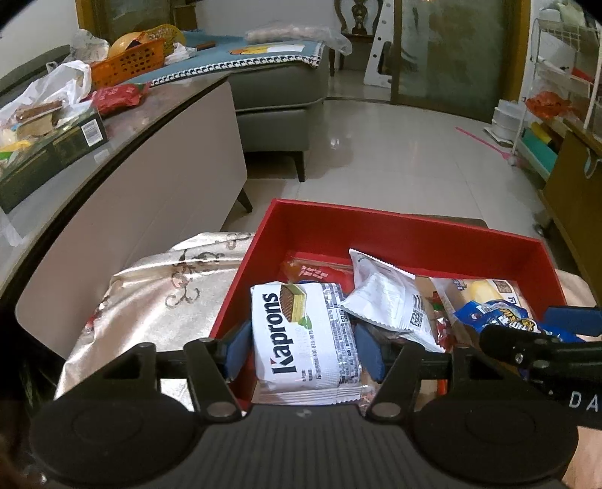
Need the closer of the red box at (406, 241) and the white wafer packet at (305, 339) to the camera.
Going with the white wafer packet.
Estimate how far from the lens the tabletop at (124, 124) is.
Maybe 32.0cm.
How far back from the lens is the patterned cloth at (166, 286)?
Roughly 27.2cm.
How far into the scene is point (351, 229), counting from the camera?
It's roughly 25.9cm from the lens.
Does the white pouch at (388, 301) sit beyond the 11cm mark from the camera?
Yes
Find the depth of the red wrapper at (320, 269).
Depth: 28.0cm.
